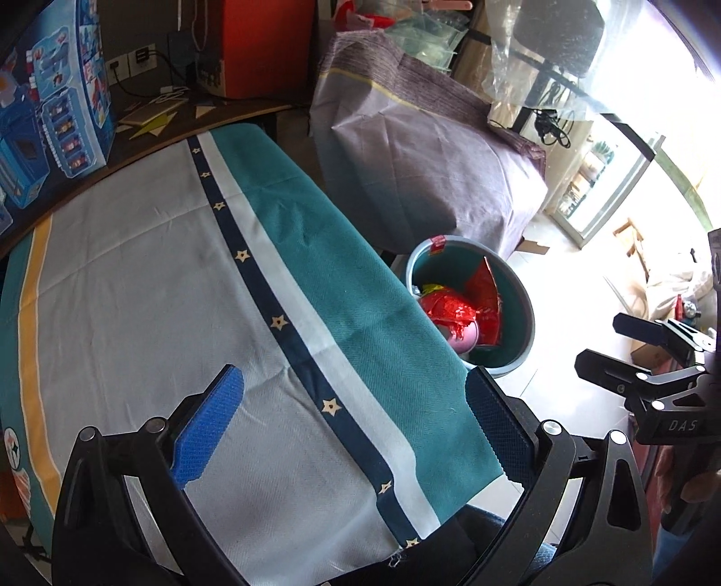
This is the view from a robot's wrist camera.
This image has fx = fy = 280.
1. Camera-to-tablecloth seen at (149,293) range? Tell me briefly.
The tablecloth seen at (149,293) sits about 24.0 centimeters away.
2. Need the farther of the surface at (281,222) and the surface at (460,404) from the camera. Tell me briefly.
The surface at (281,222) is the more distant one.
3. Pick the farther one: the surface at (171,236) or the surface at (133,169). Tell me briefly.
The surface at (133,169) is deeper.
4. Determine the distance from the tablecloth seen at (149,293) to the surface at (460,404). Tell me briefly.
Somewhere around 33.9 centimeters.
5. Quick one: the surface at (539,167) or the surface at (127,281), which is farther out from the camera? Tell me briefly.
The surface at (539,167) is more distant.
